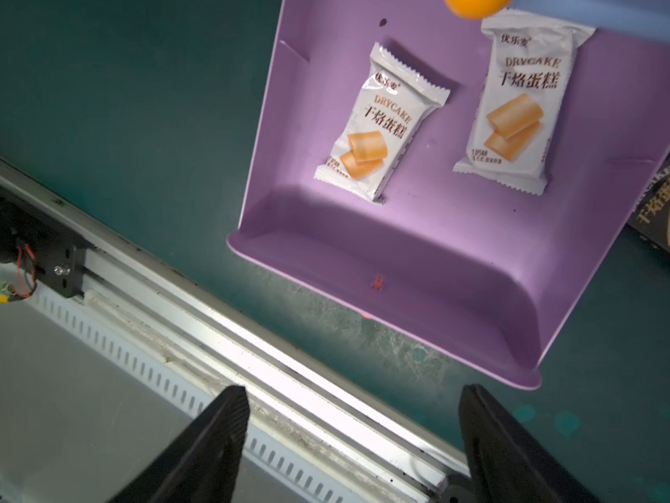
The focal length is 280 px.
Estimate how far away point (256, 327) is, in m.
0.27
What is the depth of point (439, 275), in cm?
21.1
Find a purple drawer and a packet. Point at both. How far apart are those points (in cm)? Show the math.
Purple drawer: pixel (486, 257), depth ≈ 20.0 cm
Packet: pixel (395, 100), depth ≈ 18.1 cm
Difference in the image plane ≈ 11.5 cm
Depth difference = 20.0 - 18.1 = 1.9 cm
Straight-line distance = sqrt(difference in the image plane^2 + depth difference^2) = sqrt(11.5^2 + 1.9^2) = 11.7 cm
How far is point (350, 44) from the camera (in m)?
0.20
